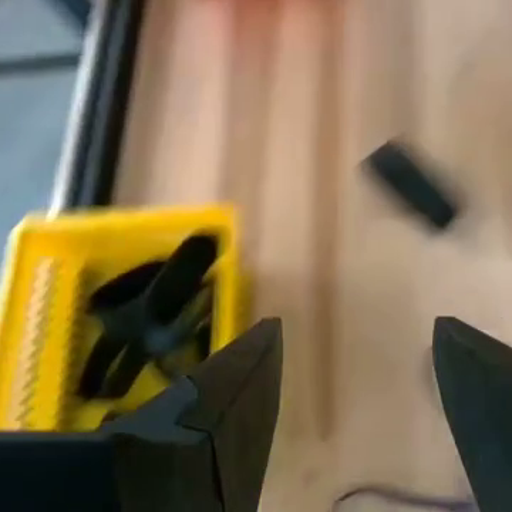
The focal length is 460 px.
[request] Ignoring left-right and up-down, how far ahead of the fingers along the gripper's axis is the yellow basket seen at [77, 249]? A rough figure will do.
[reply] approx. 12 cm
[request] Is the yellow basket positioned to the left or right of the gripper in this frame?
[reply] left
